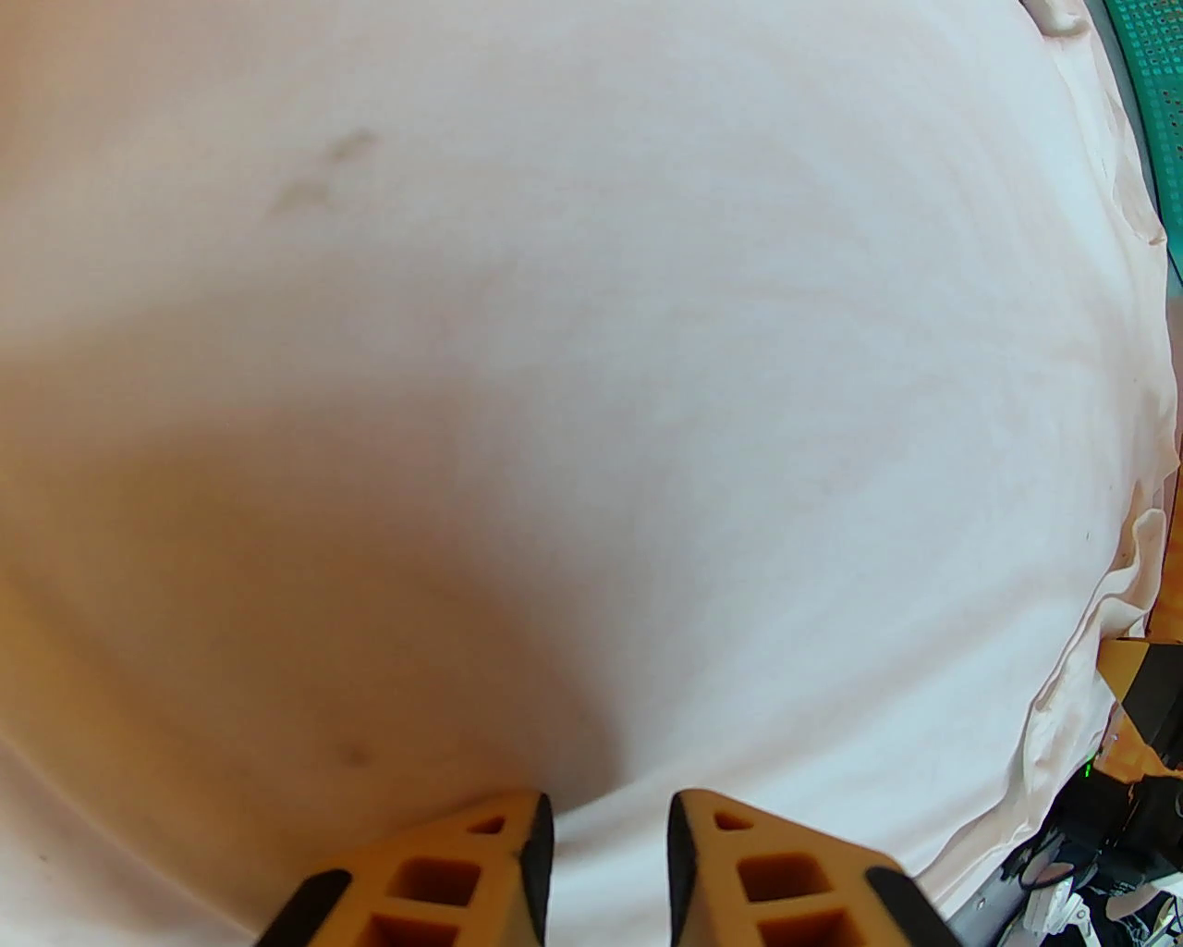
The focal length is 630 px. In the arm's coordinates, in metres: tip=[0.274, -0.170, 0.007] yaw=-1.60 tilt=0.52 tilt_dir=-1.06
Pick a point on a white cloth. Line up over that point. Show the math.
White cloth: at (605, 406)
Where the gripper would land: (559, 776)
Gap right in the image ≈ 0.006 m
Gap up in the image ≈ 0.057 m
Image right, in the arm's axes = (cos(yaw), sin(yaw)) = (cos(-1.60), sin(-1.60)) = (-0.029, -1.000)
Image up, in the arm's axes = (-sin(yaw), cos(yaw)) = (1.000, -0.029)
Move = gap right * image right + gap up * image up = 0.006 * (-0.029, -1.000) + 0.057 * (1.000, -0.029) = (0.057, -0.008) m
New position = tip + move = (0.274, -0.170) + (0.057, -0.008) = (0.331, -0.178) m
Length of the move = sqrt(0.057^2 + (-0.008)^2) = 0.058 m
Already lined up (within 0.02 m)? 0.058 >= 0.02, so no
